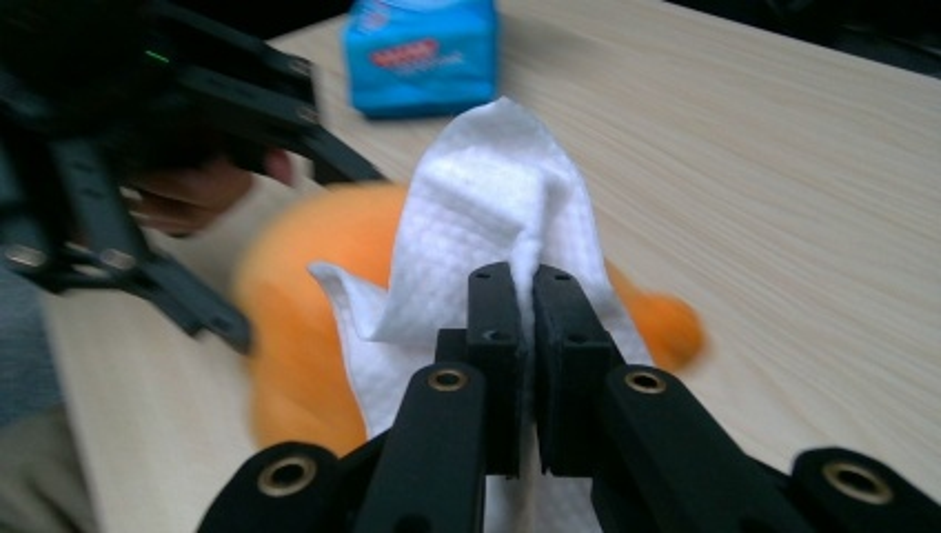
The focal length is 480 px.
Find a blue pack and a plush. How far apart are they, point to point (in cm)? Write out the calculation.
Blue pack: pixel (420, 43), depth ≈ 34.3 cm
Plush: pixel (338, 227), depth ≈ 14.0 cm
Difference across the image ≈ 14.8 cm
Depth difference = 34.3 − 14.0 = 20.3 cm
Distance = √(difference across the image² + depth difference²) = √(14.8² + 20.3²) = 25.1 cm
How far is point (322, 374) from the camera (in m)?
0.122
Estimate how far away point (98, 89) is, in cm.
15.9
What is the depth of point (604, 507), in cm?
7.0
